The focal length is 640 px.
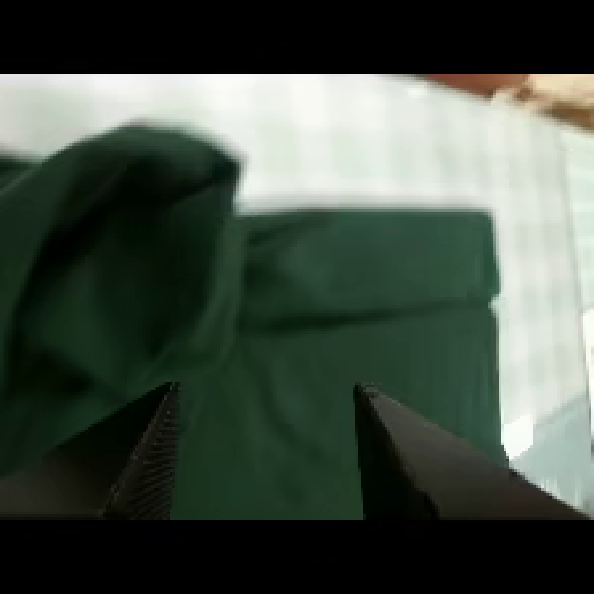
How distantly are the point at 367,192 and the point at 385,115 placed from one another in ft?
0.224

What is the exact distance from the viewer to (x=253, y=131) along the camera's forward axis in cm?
39.3

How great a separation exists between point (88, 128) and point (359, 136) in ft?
0.732

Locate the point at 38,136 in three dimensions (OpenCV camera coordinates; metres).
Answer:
(-0.110, -0.079, 0.294)

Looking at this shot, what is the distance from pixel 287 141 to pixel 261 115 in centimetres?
2.6

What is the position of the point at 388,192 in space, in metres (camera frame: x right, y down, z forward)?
(0.086, -0.089, 0.494)

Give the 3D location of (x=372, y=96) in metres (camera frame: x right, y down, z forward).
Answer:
(0.073, -0.161, 0.486)

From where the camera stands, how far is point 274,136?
15.98 inches

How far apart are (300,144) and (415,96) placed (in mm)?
159

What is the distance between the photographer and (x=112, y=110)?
0.323 metres

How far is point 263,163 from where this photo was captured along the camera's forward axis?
401 millimetres

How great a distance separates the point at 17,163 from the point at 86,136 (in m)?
0.040

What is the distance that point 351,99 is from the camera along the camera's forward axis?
1.529 feet

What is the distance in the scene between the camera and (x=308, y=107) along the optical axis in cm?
43.2

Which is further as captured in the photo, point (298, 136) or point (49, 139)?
point (298, 136)

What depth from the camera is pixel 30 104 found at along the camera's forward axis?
293 millimetres

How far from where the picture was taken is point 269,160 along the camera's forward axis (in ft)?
1.326

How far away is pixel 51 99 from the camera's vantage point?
0.300m

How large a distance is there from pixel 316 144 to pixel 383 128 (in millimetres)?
84
